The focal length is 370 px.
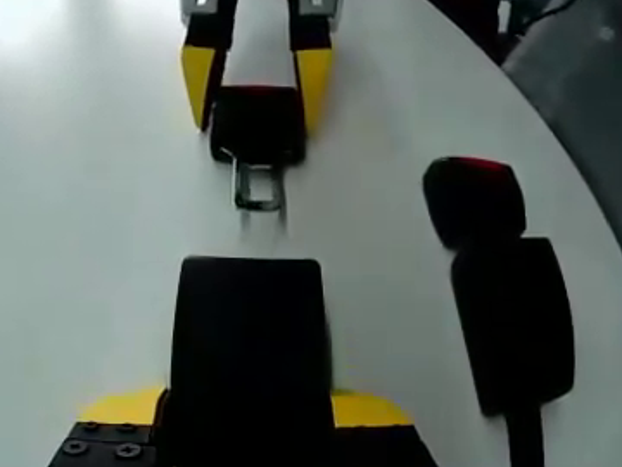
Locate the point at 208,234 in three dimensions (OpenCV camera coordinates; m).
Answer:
(-0.048, 0.001, 0.168)

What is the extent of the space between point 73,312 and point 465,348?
0.177 metres

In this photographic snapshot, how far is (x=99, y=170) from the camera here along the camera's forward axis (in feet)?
0.589

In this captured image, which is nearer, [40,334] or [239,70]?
[40,334]

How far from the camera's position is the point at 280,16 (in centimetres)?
32.9

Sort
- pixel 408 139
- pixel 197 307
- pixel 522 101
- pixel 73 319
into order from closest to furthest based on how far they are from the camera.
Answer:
pixel 197 307 → pixel 73 319 → pixel 408 139 → pixel 522 101

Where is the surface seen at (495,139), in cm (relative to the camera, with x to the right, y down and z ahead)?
(14.6, -6.9, 25.4)

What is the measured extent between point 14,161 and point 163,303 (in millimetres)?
149

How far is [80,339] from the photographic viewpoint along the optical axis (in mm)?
127

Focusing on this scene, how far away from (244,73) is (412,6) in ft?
1.029

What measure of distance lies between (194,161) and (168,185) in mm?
22

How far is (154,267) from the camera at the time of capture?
0.153 meters

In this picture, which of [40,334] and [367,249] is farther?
[367,249]

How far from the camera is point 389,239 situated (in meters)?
0.182

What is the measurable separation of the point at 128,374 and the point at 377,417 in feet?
0.313

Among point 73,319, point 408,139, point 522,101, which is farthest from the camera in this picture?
point 522,101

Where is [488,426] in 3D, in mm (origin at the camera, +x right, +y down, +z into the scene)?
(83, 84, 134)

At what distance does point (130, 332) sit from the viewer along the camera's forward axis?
0.134 m

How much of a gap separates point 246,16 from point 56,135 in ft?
0.751

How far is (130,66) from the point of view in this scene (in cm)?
24.6

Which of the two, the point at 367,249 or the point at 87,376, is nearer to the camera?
the point at 87,376

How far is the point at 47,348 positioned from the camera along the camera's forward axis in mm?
120

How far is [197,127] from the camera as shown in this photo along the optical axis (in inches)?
7.91
